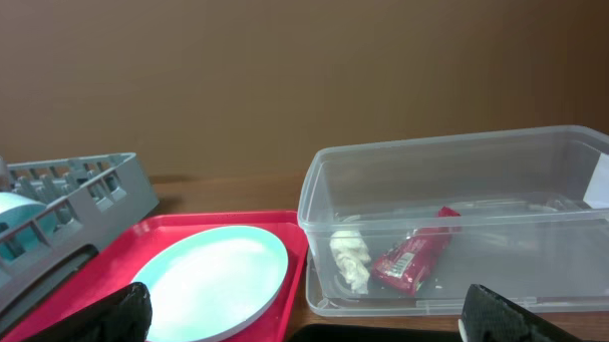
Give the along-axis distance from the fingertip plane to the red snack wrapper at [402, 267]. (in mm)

~158 millimetres.

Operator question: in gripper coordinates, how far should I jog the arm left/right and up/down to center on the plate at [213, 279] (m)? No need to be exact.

Left: 0.11 metres, down: 0.20 metres.

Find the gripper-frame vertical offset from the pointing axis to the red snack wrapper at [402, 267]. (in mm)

Down: 119 millimetres.

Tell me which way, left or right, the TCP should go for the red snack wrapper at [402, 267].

Right.

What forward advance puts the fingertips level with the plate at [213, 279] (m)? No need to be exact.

~0.23 metres.

